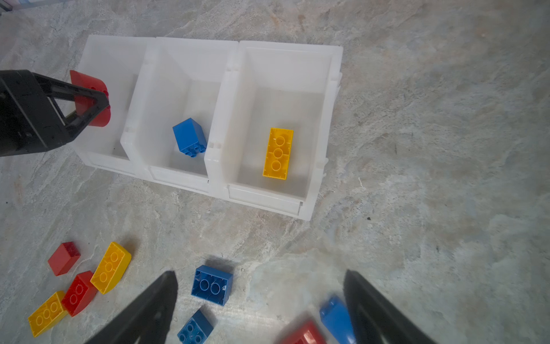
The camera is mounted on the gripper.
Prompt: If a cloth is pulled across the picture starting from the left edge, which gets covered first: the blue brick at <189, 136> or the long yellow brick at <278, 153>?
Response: the blue brick

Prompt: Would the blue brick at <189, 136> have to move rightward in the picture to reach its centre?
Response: yes

